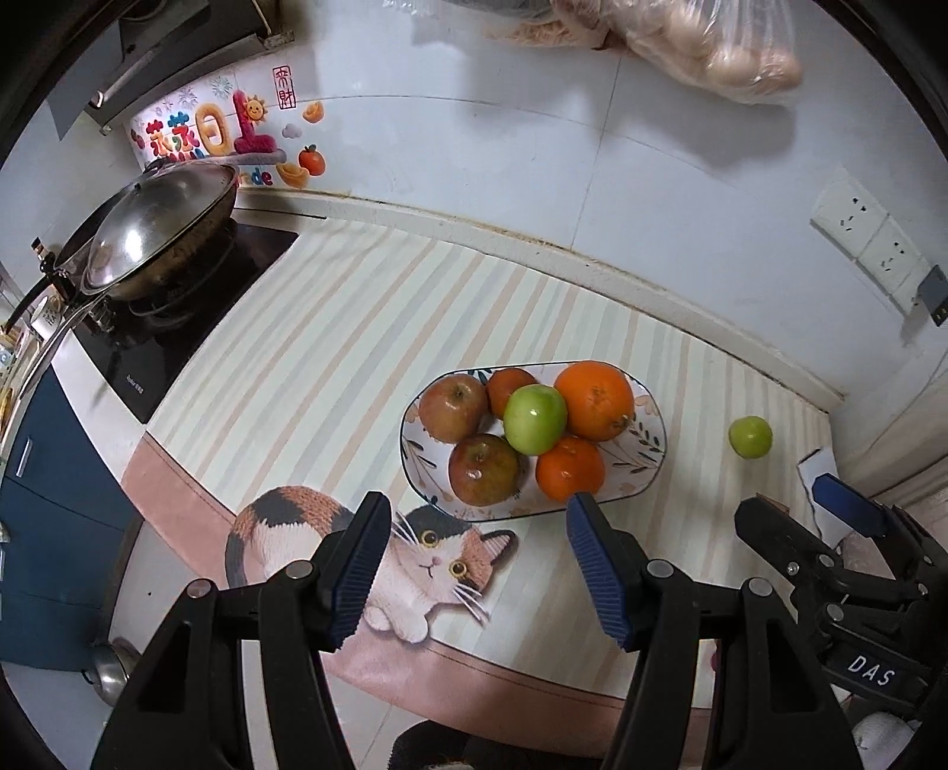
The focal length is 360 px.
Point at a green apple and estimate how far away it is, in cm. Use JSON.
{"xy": [534, 415], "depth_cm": 29.0}
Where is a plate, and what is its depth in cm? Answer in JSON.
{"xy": [633, 458], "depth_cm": 35.9}
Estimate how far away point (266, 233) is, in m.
0.53
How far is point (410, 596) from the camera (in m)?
0.30
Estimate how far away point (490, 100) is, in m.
0.31
